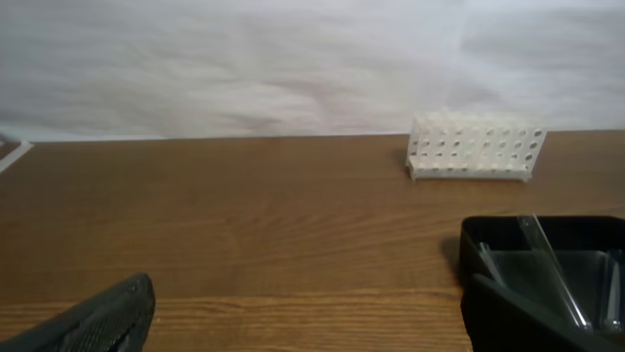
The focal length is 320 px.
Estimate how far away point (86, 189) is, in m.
0.478
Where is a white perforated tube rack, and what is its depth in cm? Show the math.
Position in the image: (476, 146)
Edges: (409, 145), (540, 147)
Span in pixels = √((540 - 409)² + (147 - 145)²) = 131 px
Actual span ≈ 18.8 cm
Distance = focal length · actual span / span in pixels = 320 · 18.8 / 131 = 45.9 cm
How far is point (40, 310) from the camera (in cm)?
29.6
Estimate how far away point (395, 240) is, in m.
0.371
